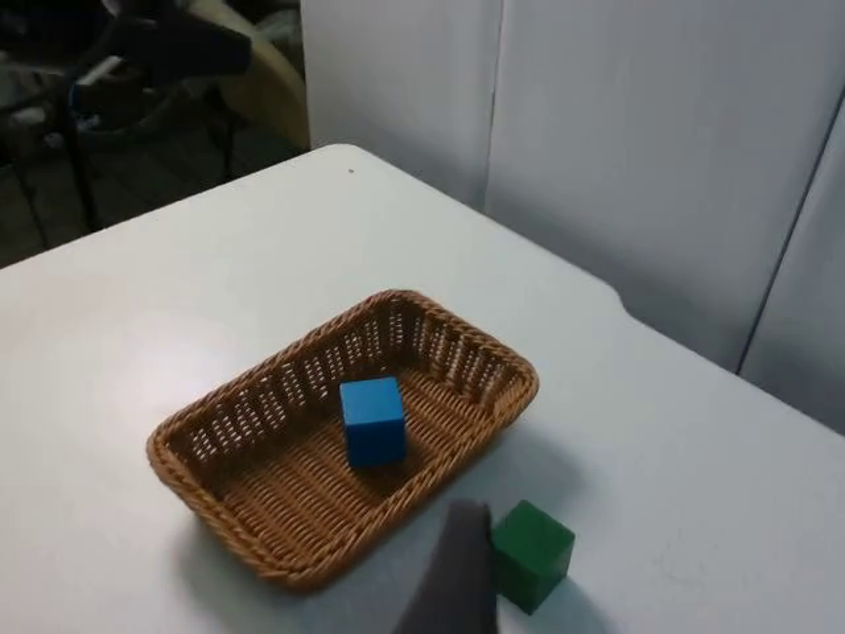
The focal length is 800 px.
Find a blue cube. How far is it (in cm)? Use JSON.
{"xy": [374, 415], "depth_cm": 67.3}
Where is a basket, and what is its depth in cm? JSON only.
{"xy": [254, 455], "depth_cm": 70.9}
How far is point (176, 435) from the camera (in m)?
0.654
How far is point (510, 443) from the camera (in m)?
0.743
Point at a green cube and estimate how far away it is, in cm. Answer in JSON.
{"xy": [532, 544], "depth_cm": 59.8}
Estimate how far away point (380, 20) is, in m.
1.113
